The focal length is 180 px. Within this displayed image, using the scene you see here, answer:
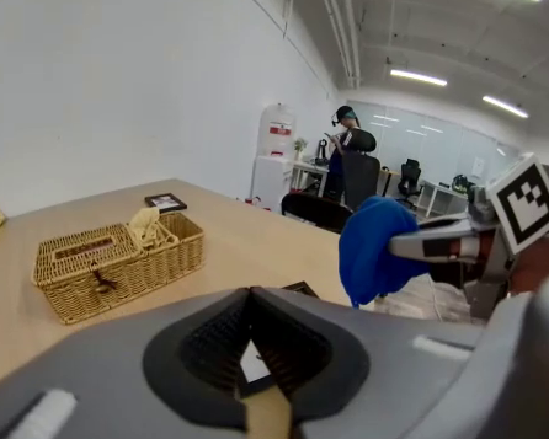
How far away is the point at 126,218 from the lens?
46.7cm

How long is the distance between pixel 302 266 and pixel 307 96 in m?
2.74

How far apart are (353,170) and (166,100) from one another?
1327 mm

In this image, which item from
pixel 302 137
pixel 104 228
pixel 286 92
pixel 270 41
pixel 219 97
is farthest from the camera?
pixel 302 137

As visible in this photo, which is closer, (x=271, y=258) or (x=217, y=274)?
(x=217, y=274)

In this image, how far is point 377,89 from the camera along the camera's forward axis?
375.5cm

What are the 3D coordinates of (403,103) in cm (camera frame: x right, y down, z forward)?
(321.2, -265.4, 363.4)

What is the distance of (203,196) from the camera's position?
2.495ft

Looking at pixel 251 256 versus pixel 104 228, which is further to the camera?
pixel 251 256

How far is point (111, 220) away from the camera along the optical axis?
1.420ft

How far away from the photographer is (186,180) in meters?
1.02

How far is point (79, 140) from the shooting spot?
16.68 inches

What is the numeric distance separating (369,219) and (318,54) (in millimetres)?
3421

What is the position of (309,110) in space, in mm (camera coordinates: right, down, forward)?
(599, -1698, 2636)

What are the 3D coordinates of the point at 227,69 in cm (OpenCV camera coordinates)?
(-27.9, -99.2, 96.5)

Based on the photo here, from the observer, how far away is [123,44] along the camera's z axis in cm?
39.8

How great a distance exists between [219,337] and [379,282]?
0.756ft

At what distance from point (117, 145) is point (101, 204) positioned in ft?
0.92

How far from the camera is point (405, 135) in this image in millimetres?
3815

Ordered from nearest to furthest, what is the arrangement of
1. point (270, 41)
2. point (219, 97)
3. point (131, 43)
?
point (131, 43) < point (219, 97) < point (270, 41)

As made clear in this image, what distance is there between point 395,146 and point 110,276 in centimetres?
526.7

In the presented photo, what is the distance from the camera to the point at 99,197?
0.55 metres
